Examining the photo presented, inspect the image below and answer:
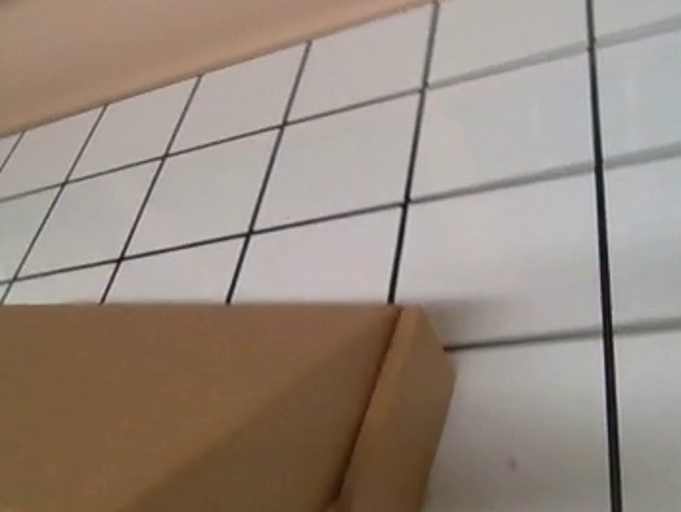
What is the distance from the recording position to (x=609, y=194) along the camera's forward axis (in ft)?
1.184

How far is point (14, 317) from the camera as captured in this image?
38.2cm

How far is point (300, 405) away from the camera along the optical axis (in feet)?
0.757

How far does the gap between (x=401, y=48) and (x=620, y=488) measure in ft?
1.125

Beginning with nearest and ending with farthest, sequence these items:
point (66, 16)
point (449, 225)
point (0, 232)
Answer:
1. point (449, 225)
2. point (0, 232)
3. point (66, 16)

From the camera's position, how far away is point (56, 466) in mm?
188

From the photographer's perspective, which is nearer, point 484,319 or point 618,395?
point 618,395

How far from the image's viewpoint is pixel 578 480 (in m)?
0.273

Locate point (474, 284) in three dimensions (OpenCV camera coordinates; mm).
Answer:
(63, 14, 357)

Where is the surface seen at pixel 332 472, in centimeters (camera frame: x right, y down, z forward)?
(-0.2, 7.1, 24.2)

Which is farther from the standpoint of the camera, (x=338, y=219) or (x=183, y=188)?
(x=183, y=188)

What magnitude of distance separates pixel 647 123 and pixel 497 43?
0.130 metres

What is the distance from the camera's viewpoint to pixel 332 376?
0.818 feet

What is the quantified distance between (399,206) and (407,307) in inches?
5.20

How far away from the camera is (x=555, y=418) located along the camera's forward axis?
294 millimetres

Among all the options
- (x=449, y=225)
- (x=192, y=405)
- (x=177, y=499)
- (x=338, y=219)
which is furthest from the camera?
(x=338, y=219)

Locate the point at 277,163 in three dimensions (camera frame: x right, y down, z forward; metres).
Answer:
(-0.041, -0.058, 0.492)

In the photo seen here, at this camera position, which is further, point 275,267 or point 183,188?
point 183,188

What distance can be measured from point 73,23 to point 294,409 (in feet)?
1.770

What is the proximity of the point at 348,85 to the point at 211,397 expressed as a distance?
0.335 metres

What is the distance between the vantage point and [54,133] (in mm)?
673

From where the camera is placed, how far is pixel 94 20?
25.63 inches

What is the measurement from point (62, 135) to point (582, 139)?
1.496 feet
